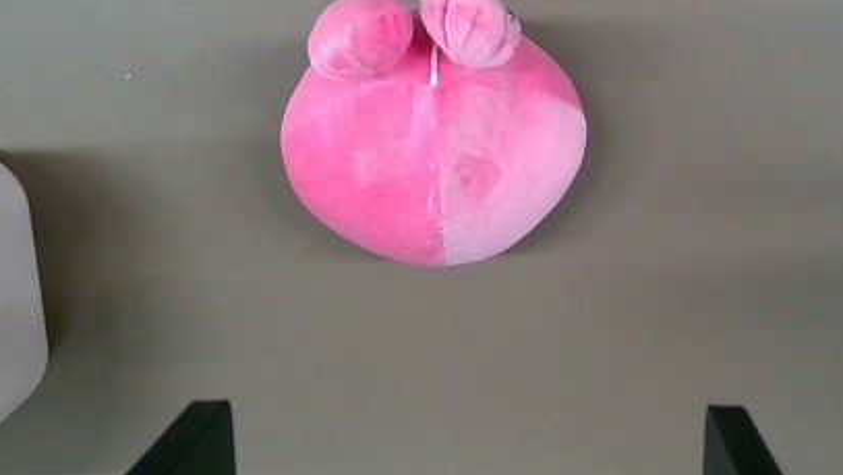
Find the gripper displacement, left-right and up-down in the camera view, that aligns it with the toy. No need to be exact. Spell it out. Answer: Left four centimetres; up three centimetres
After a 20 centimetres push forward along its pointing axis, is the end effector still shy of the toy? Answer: Yes
